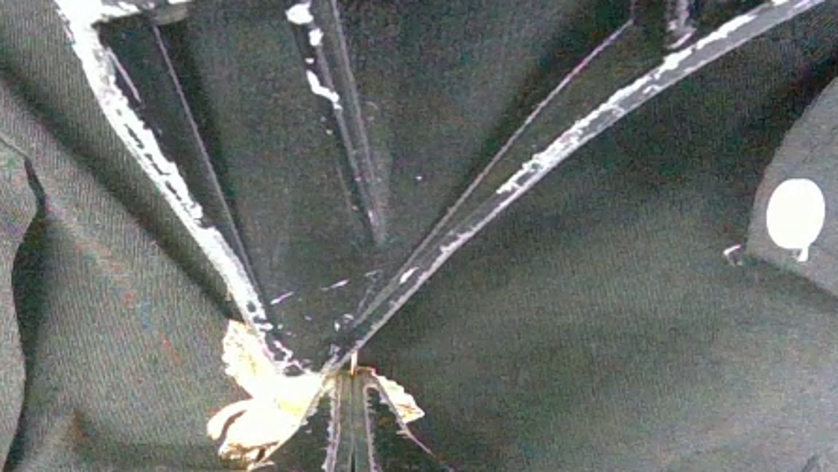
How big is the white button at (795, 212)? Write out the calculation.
Real size ≈ 1.2 cm
Edges: (780, 244), (812, 180)
Size in the image = √((812 - 780)² + (244 - 180)²) = 72 px
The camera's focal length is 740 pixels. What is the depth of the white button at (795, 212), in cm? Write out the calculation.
Depth = focal length · real size / size in the image = 740 · 1.2 / 72 = 12.3 cm
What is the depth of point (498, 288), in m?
0.150
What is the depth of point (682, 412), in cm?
14.4
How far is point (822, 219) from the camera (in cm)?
12.5
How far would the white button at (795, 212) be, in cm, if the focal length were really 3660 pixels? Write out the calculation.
Depth = focal length · real size / size in the image = 3660 · 1.2 / 72 = 61.0 cm
